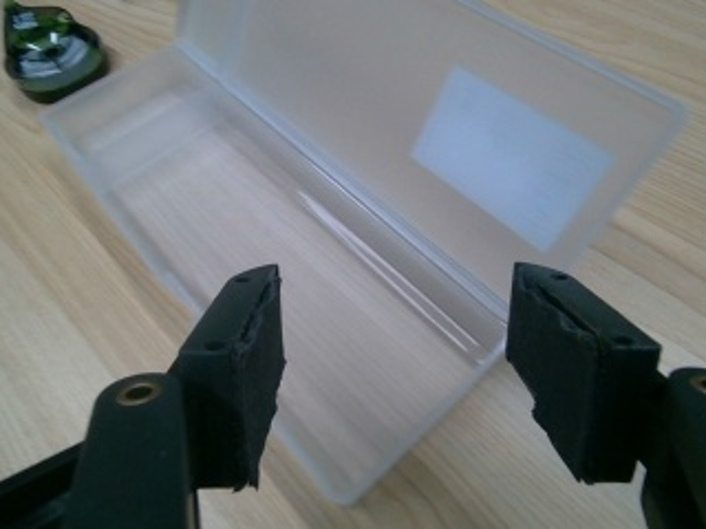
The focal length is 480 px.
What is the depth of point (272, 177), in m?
0.210
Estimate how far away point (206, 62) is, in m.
0.255
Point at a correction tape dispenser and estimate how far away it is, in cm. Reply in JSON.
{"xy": [49, 51], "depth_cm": 24.7}
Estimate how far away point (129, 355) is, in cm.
17.2
